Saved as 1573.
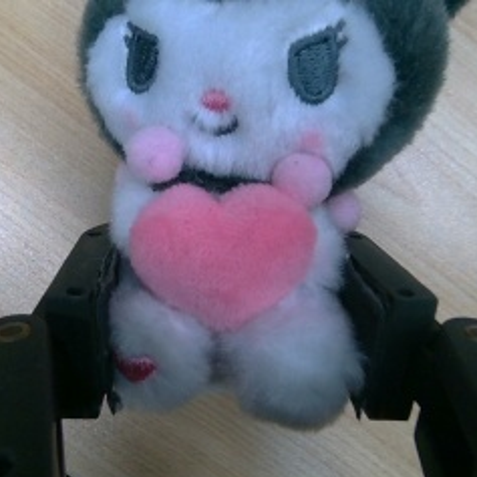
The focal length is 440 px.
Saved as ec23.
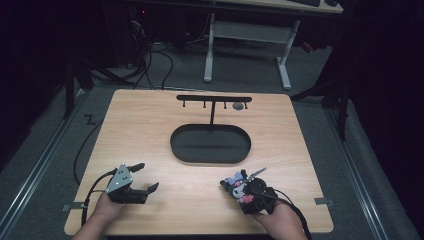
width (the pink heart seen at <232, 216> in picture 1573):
2.7 cm
